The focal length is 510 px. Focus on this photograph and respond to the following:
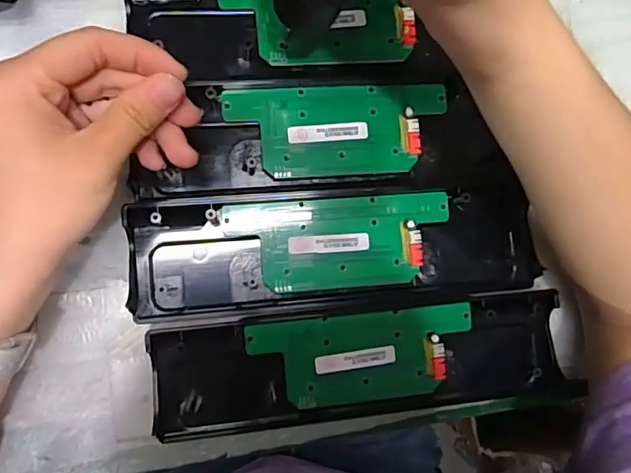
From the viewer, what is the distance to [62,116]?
219 mm

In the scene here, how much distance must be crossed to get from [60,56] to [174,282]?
0.450 feet

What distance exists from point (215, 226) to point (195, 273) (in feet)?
0.099

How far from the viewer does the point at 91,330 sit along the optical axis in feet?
0.960

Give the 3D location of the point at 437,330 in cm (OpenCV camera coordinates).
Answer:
(7.5, 5.8, 31.2)

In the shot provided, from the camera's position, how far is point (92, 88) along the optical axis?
0.777ft

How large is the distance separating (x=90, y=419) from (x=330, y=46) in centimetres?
26.4

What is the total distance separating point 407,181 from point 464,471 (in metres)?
1.002

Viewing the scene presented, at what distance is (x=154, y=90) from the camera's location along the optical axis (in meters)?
0.231

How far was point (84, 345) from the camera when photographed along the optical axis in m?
0.291

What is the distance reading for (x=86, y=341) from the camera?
0.956 feet

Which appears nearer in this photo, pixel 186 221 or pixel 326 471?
pixel 186 221

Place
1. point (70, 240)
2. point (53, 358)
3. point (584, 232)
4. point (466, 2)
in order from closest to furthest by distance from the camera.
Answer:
point (466, 2) < point (70, 240) < point (584, 232) < point (53, 358)

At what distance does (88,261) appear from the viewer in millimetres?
301

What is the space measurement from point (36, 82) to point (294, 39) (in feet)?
0.509

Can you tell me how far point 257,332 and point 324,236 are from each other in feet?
0.228

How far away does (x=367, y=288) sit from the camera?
12.30 inches

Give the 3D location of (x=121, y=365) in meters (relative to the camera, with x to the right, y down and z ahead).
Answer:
(-0.113, 0.075, 0.295)

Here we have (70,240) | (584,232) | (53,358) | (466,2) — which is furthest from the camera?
(53,358)

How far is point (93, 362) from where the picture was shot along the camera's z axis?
29.1 cm

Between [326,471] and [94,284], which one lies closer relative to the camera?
[94,284]

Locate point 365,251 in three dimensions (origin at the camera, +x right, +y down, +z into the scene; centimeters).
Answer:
(3.1, 0.9, 30.9)

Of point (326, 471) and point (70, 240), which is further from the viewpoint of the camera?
point (326, 471)
